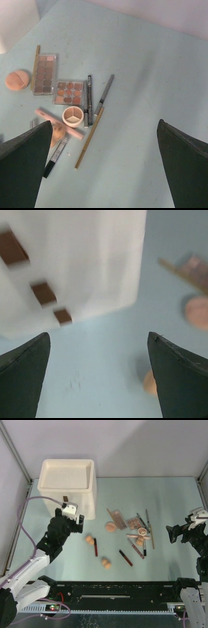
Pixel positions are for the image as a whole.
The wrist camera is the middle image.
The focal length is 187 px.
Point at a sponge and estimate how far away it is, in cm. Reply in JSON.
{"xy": [150, 383], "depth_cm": 25.6}
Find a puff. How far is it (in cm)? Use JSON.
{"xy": [203, 312], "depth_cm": 30.6}
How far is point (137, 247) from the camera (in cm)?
21.3
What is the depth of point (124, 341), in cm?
31.8
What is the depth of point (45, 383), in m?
0.307
